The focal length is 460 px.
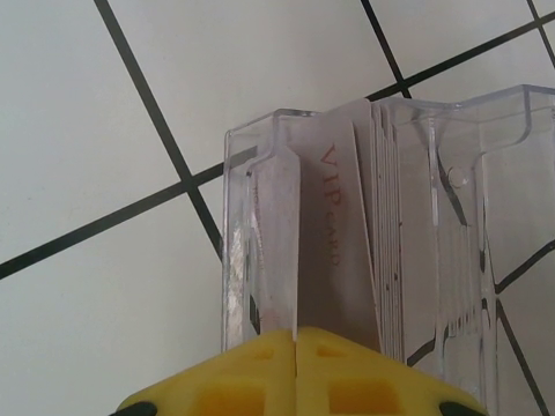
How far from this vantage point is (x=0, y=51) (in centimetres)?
13.2

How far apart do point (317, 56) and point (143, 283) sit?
0.104 m

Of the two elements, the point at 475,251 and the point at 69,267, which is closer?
the point at 69,267

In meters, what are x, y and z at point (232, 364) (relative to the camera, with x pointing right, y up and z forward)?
(-0.007, -0.026, 0.077)

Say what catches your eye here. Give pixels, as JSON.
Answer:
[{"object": "white card", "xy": [339, 240]}, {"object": "clear tray", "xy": [495, 206]}]

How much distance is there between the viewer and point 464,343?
0.616 feet

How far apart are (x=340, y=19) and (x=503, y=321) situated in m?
0.147

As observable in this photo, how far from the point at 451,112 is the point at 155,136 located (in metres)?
0.127

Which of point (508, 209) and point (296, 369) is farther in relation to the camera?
point (508, 209)

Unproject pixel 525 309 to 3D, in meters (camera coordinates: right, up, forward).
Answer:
(0.112, -0.046, 0.205)

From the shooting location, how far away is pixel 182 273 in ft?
0.484

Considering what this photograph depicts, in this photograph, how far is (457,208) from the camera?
19.3 cm

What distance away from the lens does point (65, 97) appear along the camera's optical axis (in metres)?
0.138

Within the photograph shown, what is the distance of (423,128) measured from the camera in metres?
0.188

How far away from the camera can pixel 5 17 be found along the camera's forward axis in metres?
0.133

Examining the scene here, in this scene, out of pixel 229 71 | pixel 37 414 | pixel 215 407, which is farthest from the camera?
pixel 229 71

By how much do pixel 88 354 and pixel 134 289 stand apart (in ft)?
0.072

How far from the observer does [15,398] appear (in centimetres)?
12.8
